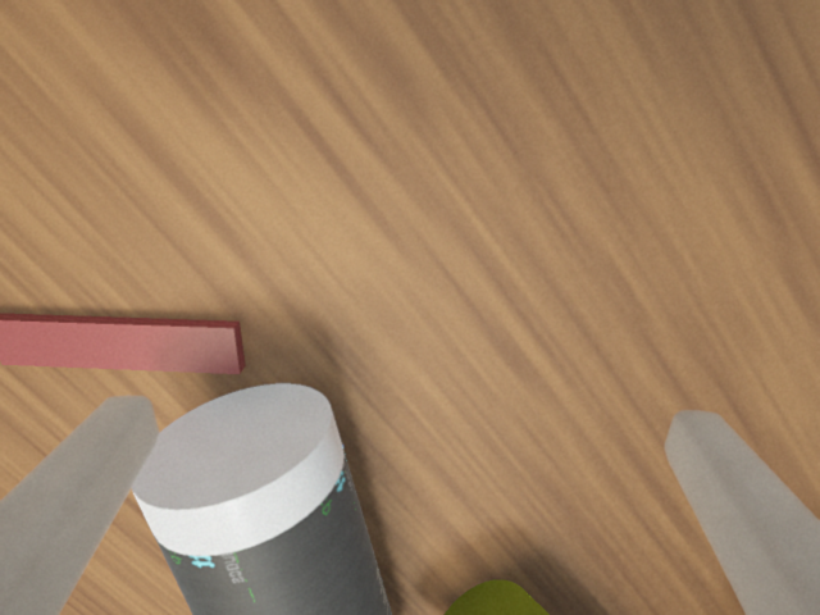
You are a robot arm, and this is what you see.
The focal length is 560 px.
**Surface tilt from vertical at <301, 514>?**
42 degrees.

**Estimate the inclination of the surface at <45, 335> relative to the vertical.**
90 degrees.

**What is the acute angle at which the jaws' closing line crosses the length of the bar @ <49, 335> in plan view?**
1 degree.

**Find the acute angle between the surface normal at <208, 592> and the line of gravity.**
13 degrees.

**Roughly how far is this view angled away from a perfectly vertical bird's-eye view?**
24 degrees.

